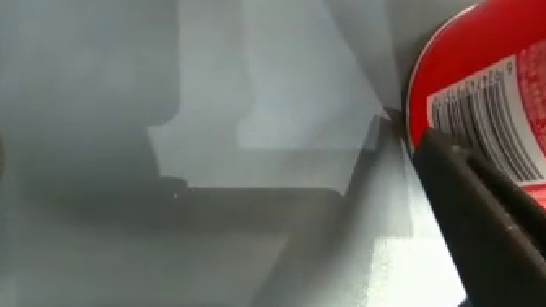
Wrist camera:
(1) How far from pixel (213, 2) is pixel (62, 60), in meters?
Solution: 0.052m.
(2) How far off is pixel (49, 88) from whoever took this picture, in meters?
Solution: 0.158m.
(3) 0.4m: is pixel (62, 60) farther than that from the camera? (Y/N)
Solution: N.
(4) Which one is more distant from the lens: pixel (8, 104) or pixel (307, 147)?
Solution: Pixel (307, 147).
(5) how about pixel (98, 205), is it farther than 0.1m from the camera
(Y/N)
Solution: Y.
